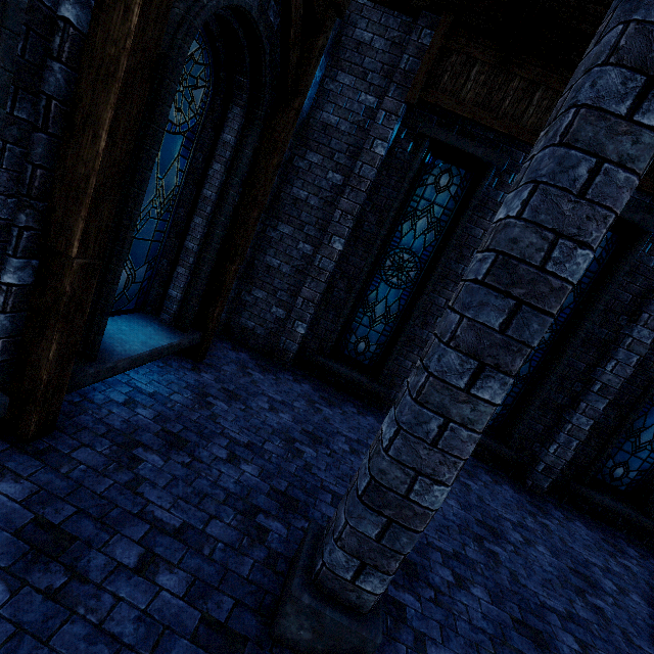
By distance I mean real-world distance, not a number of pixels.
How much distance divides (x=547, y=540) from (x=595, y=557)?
0.99m

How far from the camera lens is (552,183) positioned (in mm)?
1754

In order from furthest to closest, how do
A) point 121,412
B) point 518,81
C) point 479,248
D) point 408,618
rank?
1. point 518,81
2. point 121,412
3. point 408,618
4. point 479,248

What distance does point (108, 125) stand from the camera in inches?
94.7

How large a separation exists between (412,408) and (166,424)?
10.8ft

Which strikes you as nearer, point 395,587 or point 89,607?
point 89,607

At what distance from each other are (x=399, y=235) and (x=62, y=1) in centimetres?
579

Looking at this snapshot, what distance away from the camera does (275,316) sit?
7227mm

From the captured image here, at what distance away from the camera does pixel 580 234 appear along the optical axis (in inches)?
69.4

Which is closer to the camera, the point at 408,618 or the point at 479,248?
the point at 479,248

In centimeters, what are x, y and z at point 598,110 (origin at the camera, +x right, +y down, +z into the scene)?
(139, -110, 167)

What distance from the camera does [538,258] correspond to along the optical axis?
5.95 feet

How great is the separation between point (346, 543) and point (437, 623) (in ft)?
6.06

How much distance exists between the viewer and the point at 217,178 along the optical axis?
4621mm

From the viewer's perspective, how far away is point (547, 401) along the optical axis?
674 centimetres

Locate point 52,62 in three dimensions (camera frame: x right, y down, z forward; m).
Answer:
(-1.89, -1.82, 2.25)

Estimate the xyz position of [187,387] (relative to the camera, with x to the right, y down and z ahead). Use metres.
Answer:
(-2.13, 0.93, 5.00)

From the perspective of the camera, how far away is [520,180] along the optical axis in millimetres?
1995

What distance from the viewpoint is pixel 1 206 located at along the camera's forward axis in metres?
2.39

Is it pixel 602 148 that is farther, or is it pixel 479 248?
pixel 479 248

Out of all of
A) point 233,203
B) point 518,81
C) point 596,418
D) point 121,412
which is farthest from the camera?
point 596,418

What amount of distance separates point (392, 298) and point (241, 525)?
5.23m

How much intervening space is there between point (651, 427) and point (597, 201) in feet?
25.3
